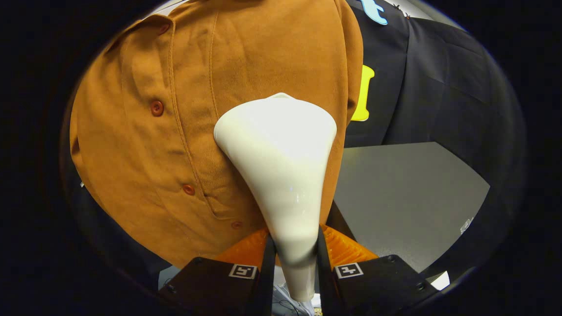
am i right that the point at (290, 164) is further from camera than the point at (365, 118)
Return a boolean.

False

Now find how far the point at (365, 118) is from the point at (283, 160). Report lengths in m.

About 0.752 meters.

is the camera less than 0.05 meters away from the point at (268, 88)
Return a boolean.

False

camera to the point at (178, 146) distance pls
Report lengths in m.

About 0.129 meters.

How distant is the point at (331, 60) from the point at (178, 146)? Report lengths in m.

About 0.167 meters.

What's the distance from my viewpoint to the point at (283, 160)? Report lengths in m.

About 0.114 meters.

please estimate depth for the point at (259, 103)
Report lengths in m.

About 0.124 meters.

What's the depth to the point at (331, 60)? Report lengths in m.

About 0.115 meters.

